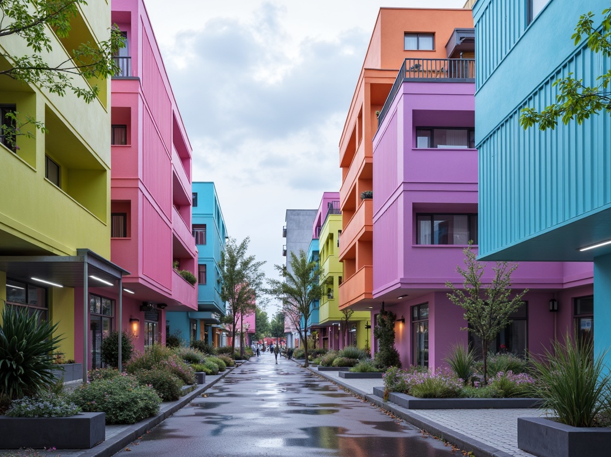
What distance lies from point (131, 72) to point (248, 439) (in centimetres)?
1524

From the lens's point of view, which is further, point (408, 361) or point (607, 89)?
point (408, 361)

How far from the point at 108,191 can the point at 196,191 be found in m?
35.6

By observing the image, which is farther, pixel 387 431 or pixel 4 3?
pixel 387 431

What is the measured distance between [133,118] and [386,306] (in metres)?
16.6

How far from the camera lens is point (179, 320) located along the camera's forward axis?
48.3 m

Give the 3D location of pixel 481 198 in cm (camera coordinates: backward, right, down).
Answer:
(-1588, 408, -70)

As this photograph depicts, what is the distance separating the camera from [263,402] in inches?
728

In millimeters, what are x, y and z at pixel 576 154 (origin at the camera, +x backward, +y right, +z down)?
(-11063, 4353, -1185)

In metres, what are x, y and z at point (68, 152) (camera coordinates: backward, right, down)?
(-17.55, -6.12, -1.96)

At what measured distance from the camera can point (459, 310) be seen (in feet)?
77.4

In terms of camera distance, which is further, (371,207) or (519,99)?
(371,207)

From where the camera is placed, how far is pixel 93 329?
22.2 meters

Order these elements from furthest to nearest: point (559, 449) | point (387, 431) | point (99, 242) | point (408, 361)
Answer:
point (408, 361) → point (99, 242) → point (387, 431) → point (559, 449)

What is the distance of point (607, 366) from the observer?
12427mm

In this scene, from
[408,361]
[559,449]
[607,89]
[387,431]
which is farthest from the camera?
[408,361]

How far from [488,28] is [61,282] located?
12.3 meters

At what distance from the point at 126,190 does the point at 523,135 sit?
1315 centimetres

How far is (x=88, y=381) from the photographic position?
55.8ft

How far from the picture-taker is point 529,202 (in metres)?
12.9

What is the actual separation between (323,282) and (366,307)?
13.0 metres

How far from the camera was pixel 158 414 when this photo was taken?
13794 mm

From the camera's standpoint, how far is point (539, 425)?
29.5 feet
